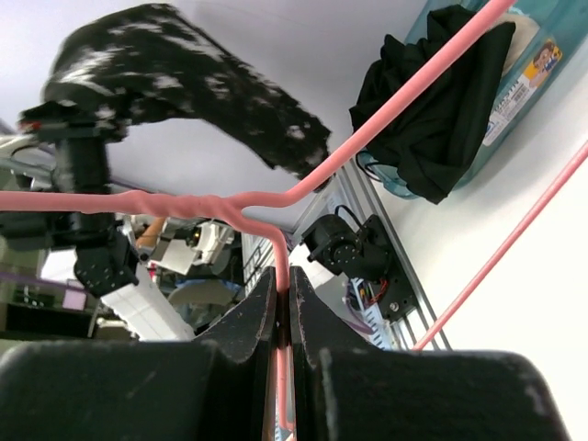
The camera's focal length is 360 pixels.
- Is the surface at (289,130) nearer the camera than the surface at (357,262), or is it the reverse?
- Pretty sure it's the surface at (289,130).
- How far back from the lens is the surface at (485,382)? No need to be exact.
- That's 31 millimeters.
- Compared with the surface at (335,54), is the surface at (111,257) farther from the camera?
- no
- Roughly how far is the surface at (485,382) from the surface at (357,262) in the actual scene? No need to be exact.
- Somewhere around 532 millimeters.
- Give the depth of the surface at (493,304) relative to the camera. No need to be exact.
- The depth is 430 millimeters.
